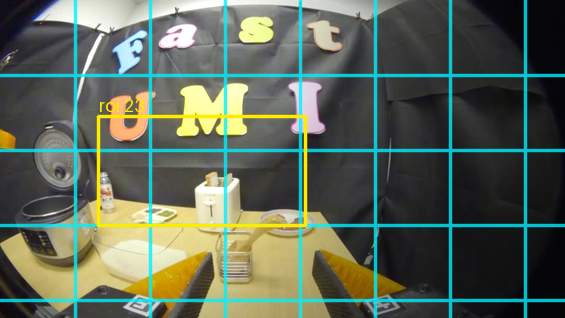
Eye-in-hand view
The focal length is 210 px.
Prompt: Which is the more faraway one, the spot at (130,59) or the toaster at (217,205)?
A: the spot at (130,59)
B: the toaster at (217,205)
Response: A

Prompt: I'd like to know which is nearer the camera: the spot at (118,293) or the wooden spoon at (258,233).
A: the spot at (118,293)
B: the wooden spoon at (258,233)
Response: A

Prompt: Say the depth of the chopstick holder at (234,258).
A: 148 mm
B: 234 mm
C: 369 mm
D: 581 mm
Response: C

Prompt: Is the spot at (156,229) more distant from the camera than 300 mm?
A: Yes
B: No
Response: A

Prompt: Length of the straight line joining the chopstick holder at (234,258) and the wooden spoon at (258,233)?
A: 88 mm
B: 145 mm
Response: A

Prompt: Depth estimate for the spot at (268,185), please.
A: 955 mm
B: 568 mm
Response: A

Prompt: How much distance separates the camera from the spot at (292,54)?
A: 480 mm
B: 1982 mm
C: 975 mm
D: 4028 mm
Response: C

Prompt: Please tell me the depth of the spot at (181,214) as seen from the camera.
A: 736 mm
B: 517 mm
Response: A

